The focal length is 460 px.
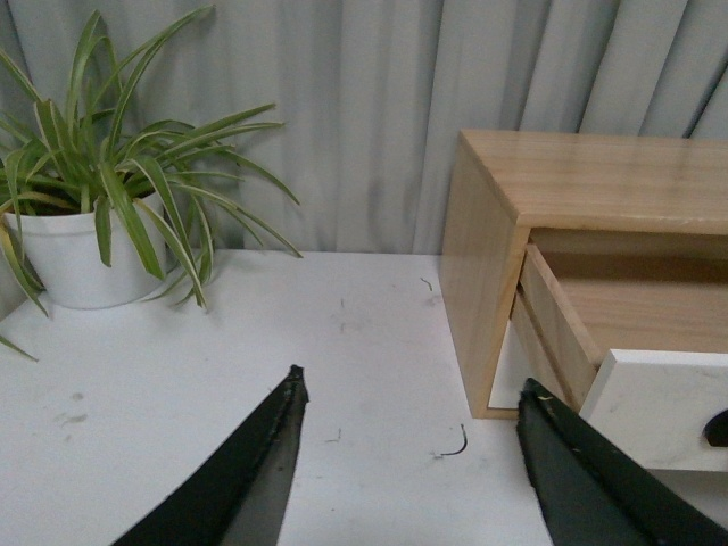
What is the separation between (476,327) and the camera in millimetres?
421

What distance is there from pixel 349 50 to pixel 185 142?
231mm

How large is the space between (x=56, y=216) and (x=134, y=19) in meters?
0.25

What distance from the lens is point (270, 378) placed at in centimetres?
46.6

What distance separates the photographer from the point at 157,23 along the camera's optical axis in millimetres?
533

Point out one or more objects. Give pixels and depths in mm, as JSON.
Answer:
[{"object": "potted spider plant", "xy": [80, 243], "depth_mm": 488}, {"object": "cabinet", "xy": [592, 183], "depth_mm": 376}]

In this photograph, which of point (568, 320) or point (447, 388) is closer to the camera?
point (568, 320)

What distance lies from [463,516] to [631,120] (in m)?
0.51

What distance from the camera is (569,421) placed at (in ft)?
0.27

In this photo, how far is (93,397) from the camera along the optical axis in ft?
1.42

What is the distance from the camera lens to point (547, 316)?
29.1 centimetres

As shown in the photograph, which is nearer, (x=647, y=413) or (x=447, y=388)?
(x=647, y=413)

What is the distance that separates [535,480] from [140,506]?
35.0 cm

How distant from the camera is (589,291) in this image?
1.246ft

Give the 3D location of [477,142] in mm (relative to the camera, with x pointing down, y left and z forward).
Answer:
(-146, -121, 483)

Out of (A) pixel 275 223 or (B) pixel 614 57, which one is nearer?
(B) pixel 614 57

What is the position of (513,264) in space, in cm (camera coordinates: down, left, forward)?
(-1.1, -11.1, 33.5)

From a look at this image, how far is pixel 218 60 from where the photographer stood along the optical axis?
0.56 metres
